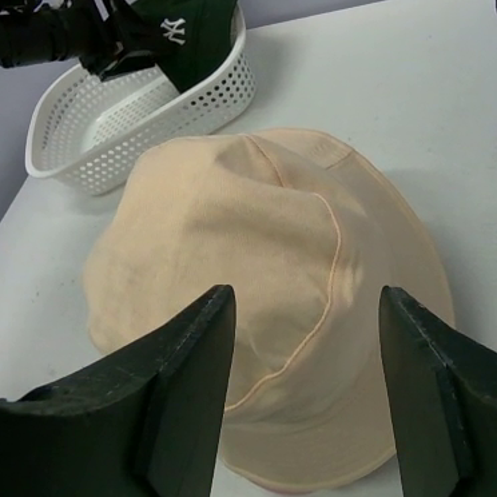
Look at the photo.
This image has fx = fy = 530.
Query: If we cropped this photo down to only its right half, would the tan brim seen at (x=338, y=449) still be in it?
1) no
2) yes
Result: 2
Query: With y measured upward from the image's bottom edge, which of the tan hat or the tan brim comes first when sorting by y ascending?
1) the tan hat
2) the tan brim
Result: 2
